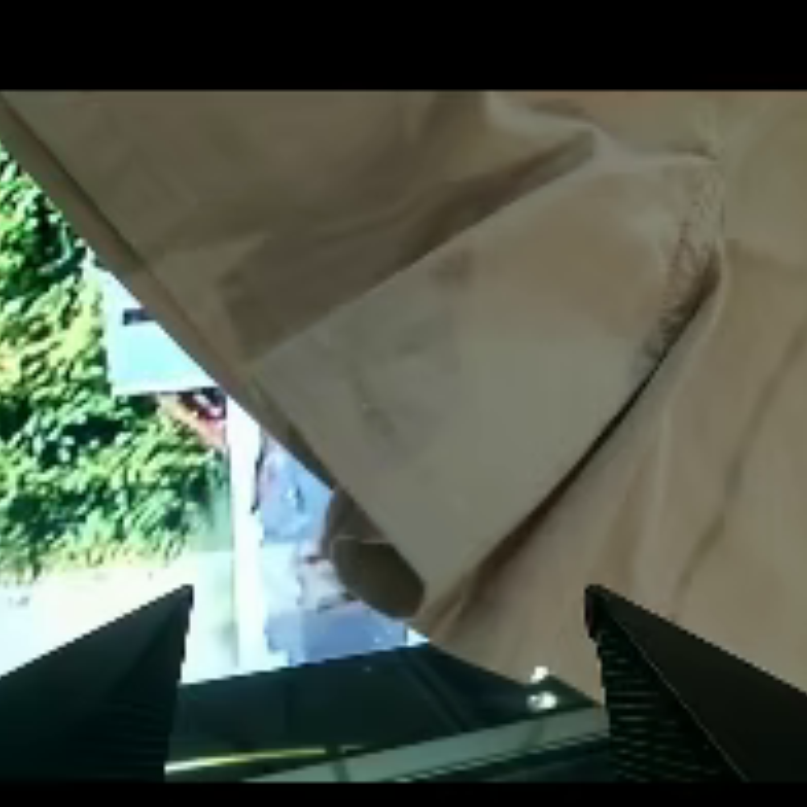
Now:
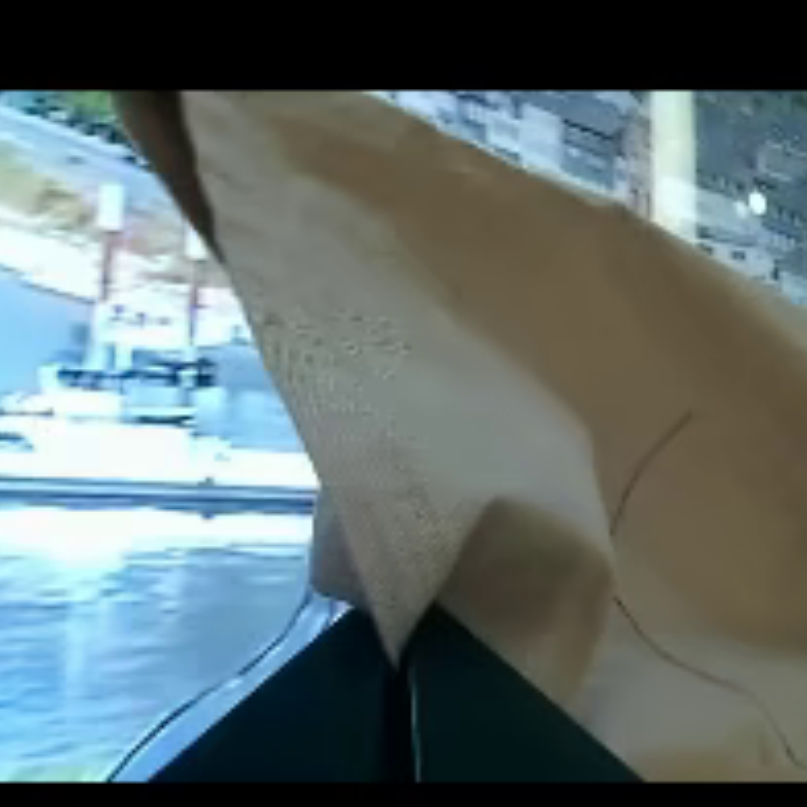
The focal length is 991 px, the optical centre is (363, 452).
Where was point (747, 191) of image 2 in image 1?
out of view
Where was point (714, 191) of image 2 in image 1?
out of view
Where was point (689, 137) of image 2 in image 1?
out of view
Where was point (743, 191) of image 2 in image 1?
out of view
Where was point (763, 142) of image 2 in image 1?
out of view
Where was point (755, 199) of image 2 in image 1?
out of view
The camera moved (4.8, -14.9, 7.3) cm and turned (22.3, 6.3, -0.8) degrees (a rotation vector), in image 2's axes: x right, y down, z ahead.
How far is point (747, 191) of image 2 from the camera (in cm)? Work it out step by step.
Same point in image 1: out of view, so can't triangulate
Depth ≈ 32.0 cm
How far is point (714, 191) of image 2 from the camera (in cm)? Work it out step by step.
Same point in image 1: out of view, so can't triangulate
Depth ≈ 31.4 cm
